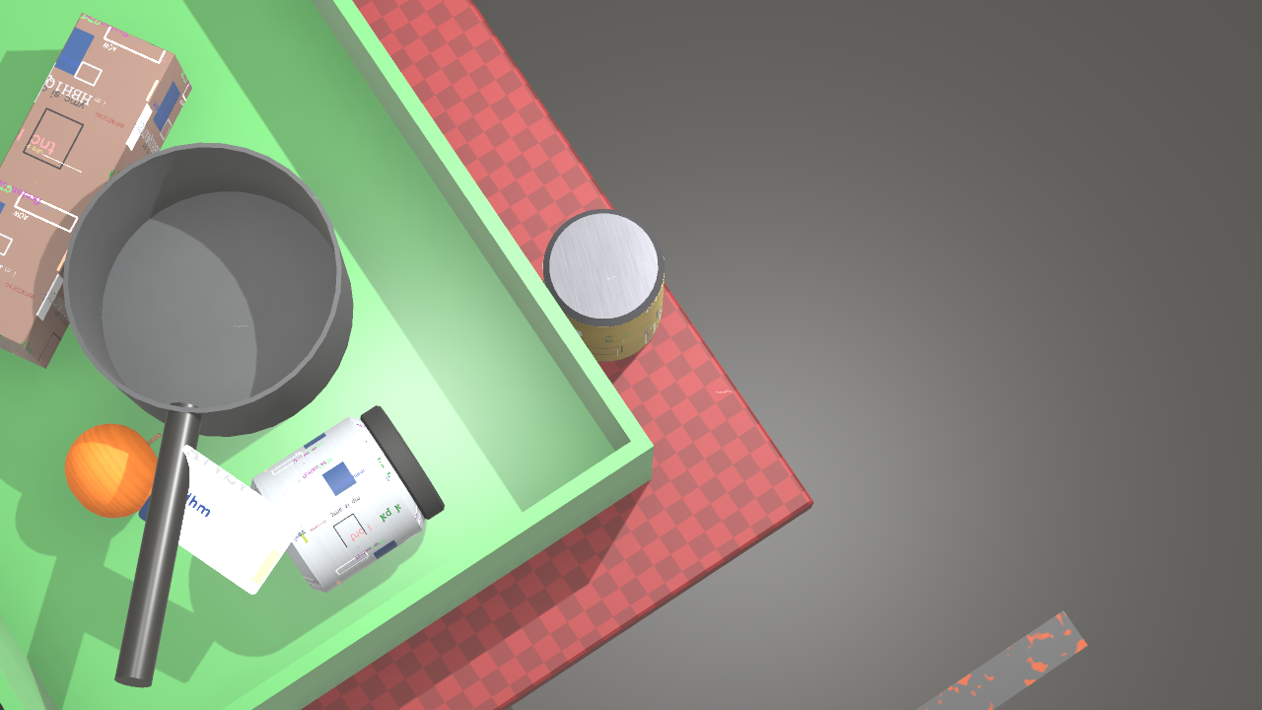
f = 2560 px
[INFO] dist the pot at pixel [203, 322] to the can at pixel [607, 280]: 0.3 m
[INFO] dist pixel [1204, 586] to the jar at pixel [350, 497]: 1.0 m
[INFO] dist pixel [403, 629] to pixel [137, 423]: 0.2 m
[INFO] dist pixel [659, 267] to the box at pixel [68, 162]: 0.4 m
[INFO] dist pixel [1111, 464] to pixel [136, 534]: 1.0 m
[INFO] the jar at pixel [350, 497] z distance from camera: 1.5 m
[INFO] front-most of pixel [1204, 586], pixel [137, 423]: pixel [137, 423]
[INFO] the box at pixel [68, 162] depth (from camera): 1.6 m
